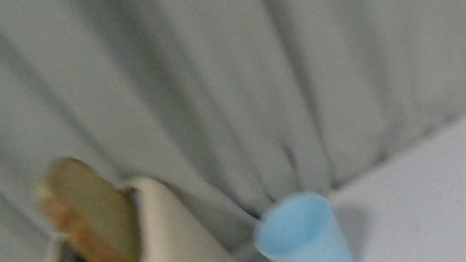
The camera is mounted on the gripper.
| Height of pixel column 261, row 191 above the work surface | 0.07m. |
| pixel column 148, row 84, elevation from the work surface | 0.23m. |
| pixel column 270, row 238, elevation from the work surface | 0.07m. |
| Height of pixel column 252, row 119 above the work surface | 0.15m. |
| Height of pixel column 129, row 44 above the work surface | 0.27m. |
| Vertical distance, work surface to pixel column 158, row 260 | 0.16m. |
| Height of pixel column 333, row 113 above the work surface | 0.11m. |
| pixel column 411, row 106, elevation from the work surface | 0.06m. |
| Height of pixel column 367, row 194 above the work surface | 0.00m. |
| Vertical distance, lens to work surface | 0.36m. |
